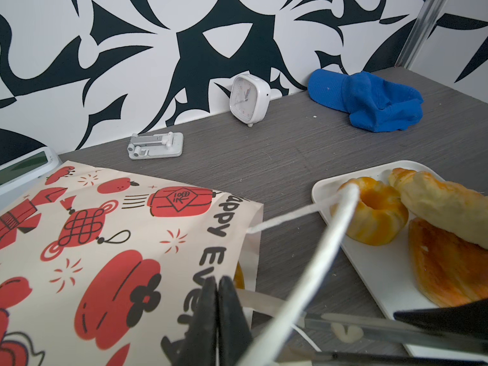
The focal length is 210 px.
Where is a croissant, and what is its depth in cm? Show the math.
Pixel: (449, 207)
Opposite edges: (446, 230), (462, 185)
Size in pixels = sqrt((462 - 446)**2 + (230 - 185)**2) = 48 px
Physical size ~ 5.1 cm
Distance from the camera = focal length * physical size / size in pixels = 210 * 5.1 / 48 = 22.3 cm
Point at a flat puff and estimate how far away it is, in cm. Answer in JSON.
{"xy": [449, 273], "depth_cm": 24.5}
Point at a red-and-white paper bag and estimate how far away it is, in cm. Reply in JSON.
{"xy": [87, 237], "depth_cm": 16.4}
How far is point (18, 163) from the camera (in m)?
0.386
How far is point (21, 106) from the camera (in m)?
0.425
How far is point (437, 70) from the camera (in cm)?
63.0
